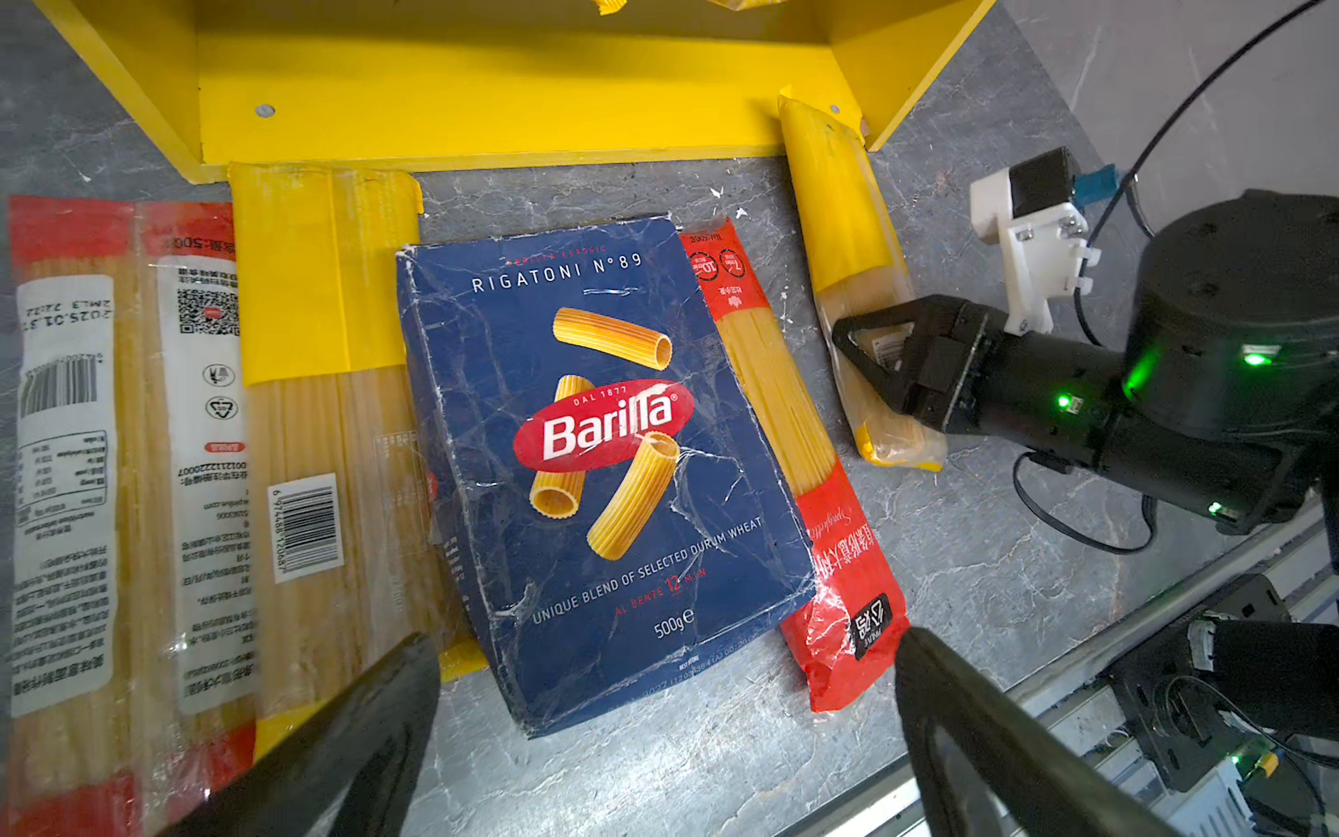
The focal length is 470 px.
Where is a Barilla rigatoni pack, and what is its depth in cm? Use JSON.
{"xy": [621, 524], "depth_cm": 20.8}
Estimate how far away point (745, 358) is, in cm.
28.4
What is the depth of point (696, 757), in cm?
24.0
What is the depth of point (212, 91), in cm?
27.2
